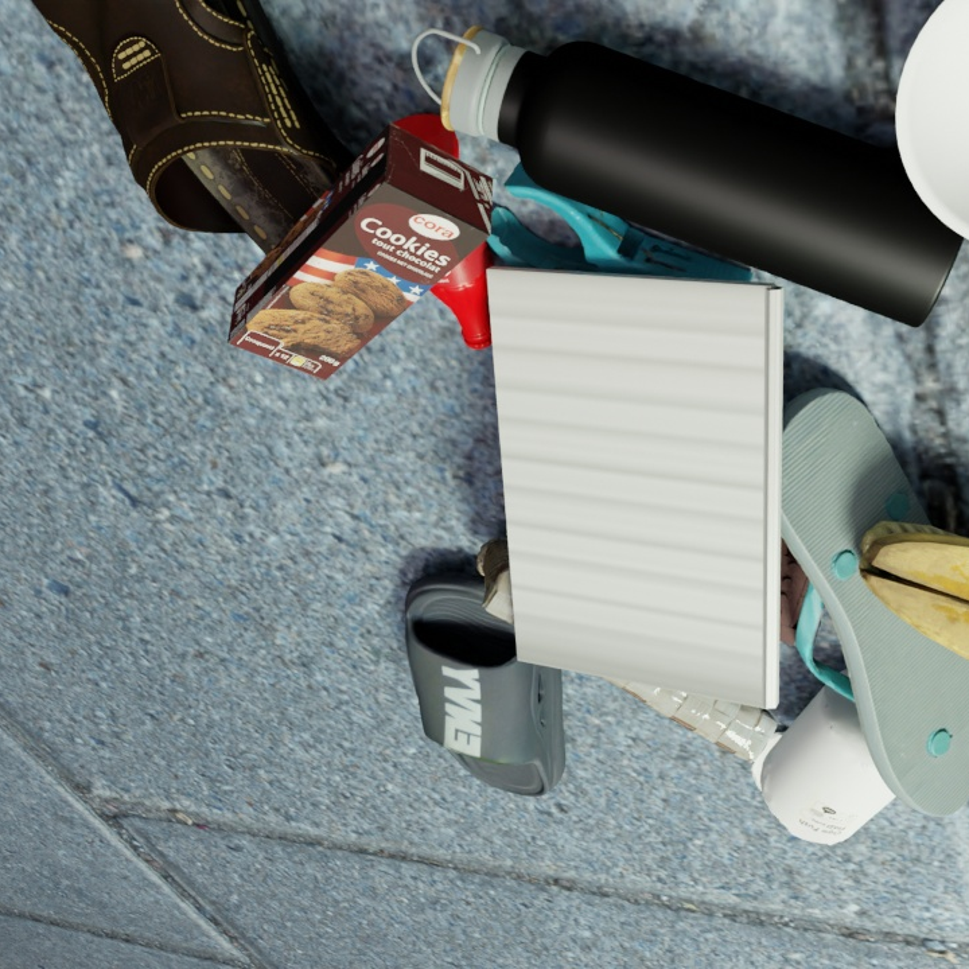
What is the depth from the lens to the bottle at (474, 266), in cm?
58.7
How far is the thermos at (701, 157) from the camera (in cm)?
49.8
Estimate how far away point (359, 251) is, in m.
0.537
